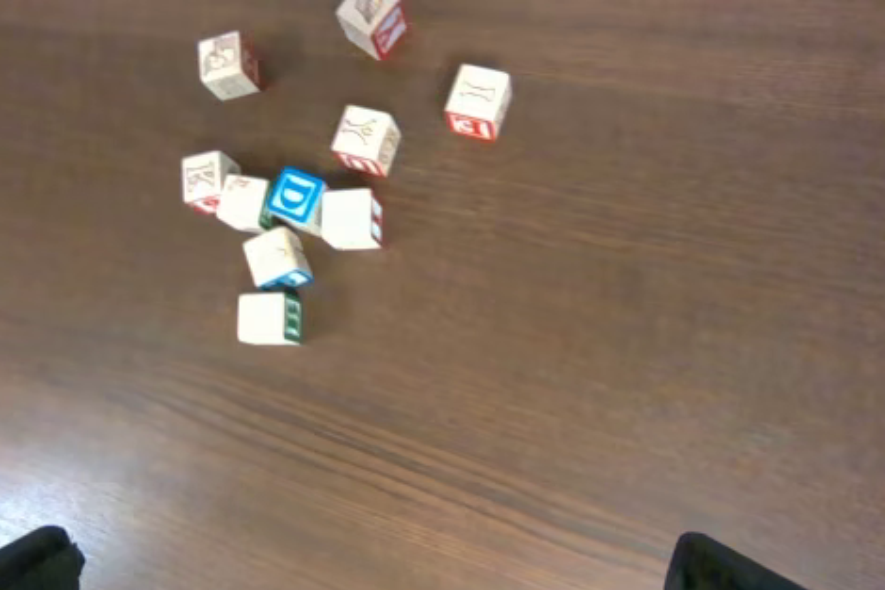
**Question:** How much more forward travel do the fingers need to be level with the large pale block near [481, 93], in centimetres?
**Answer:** It's 31.8 cm.

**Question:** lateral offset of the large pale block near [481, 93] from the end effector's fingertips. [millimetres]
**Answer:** 64 mm right, roughly.

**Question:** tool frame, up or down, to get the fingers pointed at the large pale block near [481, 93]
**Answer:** Shift up.

